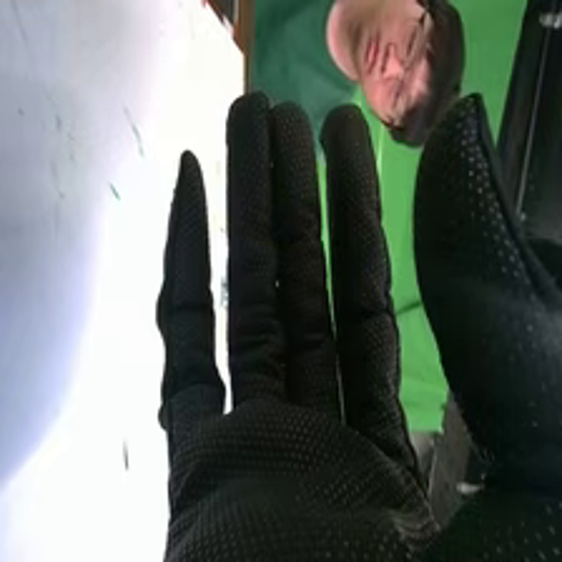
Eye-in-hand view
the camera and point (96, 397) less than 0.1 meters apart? No.
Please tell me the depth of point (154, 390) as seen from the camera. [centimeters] Approximately 21.5 centimeters.
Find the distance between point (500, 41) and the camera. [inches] Approximately 53.2 inches.
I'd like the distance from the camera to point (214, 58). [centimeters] Approximately 30.9 centimeters.
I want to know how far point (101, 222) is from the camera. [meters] Approximately 0.146 meters.
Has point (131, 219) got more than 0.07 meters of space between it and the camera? Yes.
